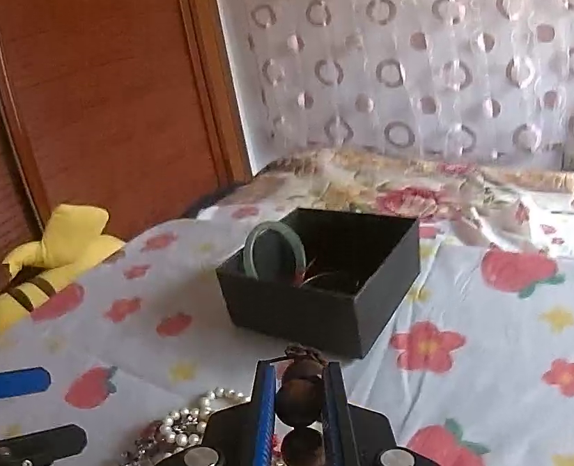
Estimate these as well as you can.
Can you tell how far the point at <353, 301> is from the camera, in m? The point at <353, 301> sits about 0.273 metres away.
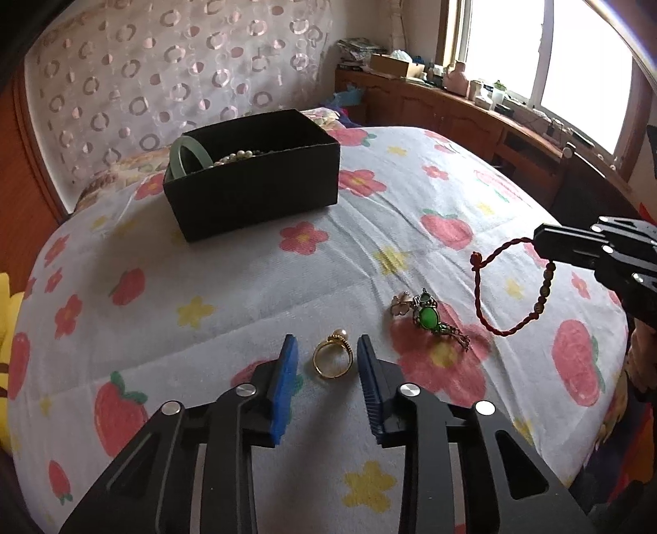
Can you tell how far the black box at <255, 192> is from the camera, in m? The black box at <255, 192> sits about 0.168 metres away.
